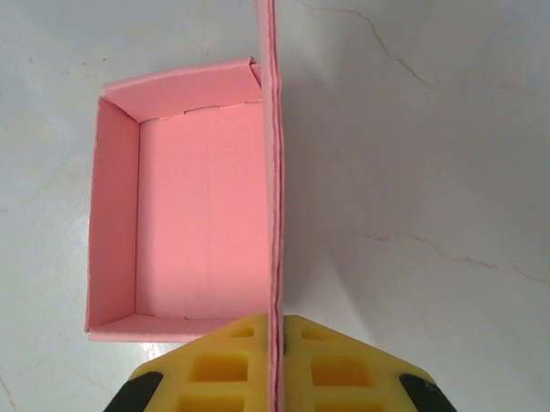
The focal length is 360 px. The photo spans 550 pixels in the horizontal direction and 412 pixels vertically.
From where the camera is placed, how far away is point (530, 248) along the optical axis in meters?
0.217

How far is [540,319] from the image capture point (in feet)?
0.694

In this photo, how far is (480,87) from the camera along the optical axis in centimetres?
23.4

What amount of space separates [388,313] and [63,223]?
234 millimetres

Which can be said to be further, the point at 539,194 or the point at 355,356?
the point at 539,194

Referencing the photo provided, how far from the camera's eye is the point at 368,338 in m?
0.223

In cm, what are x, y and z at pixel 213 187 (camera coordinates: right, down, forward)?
(-4.1, -1.3, 24.1)

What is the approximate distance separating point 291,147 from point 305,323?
175mm

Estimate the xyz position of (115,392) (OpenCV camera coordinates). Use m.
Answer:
(-0.107, 0.125, 0.240)

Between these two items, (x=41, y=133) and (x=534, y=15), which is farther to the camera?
(x=41, y=133)

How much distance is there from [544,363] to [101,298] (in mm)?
263

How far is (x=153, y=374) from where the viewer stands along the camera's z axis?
0.207 feet

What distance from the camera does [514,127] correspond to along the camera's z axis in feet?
0.746

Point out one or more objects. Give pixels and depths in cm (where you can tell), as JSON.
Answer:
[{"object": "thin card", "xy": [269, 122]}, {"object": "box tray", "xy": [199, 222], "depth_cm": 23.9}]

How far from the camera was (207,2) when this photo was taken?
0.882 feet

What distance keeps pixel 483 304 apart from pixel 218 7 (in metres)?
0.273

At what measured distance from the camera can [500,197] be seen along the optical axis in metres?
0.223

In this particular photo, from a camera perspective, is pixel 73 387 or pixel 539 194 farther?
pixel 73 387
